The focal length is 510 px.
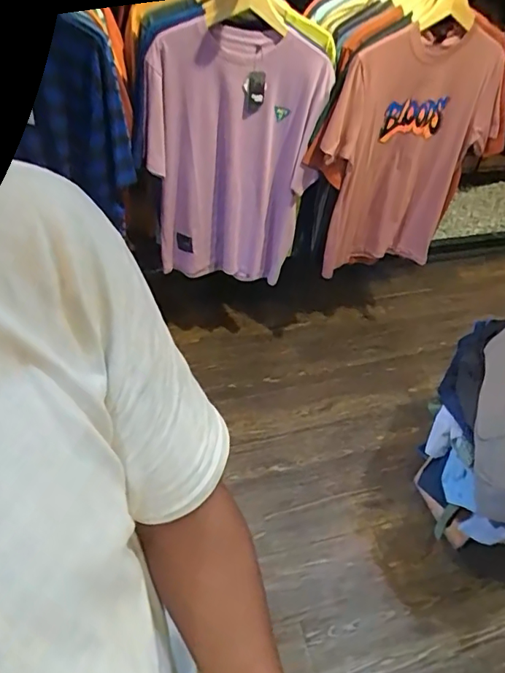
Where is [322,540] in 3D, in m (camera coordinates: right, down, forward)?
(0.205, 0.594, 1.474)

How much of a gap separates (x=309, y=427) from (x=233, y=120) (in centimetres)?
100.0

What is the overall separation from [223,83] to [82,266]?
1.219 meters

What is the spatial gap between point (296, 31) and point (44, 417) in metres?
1.257

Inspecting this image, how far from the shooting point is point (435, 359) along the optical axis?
72.54 inches

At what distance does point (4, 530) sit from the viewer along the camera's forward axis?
0.237 meters

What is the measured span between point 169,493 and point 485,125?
139.3cm

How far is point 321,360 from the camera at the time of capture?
190.1 cm

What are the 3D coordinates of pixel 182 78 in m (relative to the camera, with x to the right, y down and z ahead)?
(-0.183, -0.672, 1.318)

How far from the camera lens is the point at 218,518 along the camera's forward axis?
41.8cm

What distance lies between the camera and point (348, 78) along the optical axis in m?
1.341

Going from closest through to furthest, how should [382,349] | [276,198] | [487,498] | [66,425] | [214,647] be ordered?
1. [66,425]
2. [214,647]
3. [487,498]
4. [276,198]
5. [382,349]

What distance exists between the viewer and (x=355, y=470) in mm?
1638

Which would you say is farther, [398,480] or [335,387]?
[335,387]

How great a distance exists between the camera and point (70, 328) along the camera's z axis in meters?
0.274

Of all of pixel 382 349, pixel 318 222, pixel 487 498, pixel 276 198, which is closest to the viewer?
pixel 487 498

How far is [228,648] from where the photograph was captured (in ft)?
1.290

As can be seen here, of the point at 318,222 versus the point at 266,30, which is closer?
the point at 266,30

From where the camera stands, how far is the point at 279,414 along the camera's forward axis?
1.758 meters

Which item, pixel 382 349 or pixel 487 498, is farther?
pixel 382 349

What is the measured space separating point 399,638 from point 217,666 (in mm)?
1145

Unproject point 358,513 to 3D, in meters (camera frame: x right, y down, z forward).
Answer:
(0.321, 0.536, 1.532)

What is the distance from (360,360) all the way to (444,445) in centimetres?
70.0
